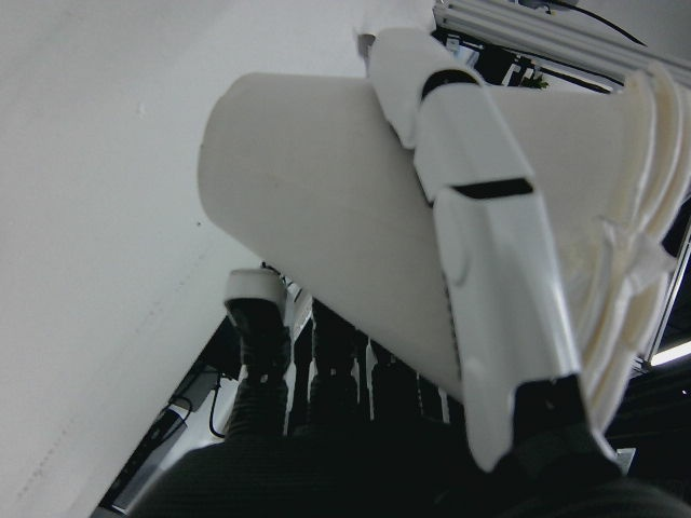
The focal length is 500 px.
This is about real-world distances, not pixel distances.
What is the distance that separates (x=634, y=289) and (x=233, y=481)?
9.5 cm

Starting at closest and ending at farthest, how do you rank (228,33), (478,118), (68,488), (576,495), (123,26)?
1. (576,495)
2. (478,118)
3. (123,26)
4. (228,33)
5. (68,488)

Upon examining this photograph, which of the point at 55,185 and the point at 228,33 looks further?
the point at 228,33

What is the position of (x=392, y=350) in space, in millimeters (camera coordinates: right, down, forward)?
(12, 24, 135)

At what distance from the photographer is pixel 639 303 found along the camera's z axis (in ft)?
0.382

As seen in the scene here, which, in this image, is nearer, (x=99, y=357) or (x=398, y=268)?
(x=398, y=268)

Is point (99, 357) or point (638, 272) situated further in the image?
point (99, 357)

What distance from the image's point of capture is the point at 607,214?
4.40 inches

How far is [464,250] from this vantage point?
9.1cm

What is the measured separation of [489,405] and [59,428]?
1.565 ft

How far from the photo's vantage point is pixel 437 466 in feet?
0.354

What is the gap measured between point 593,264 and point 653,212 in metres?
0.019

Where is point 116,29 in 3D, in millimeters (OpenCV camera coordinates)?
(-142, -144, 307)

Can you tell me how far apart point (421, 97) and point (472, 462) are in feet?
0.263

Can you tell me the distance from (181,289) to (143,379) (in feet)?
0.363

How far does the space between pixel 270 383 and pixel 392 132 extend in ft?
0.336

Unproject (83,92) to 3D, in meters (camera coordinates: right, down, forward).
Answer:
(-0.161, -0.104, 0.305)

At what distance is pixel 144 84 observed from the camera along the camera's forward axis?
348 millimetres

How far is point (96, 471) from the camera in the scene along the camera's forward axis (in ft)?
1.797

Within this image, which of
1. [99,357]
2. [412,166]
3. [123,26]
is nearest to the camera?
[412,166]

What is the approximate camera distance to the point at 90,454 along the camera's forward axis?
519 mm

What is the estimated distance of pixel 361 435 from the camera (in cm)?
11.5

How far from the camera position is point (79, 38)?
0.287 m
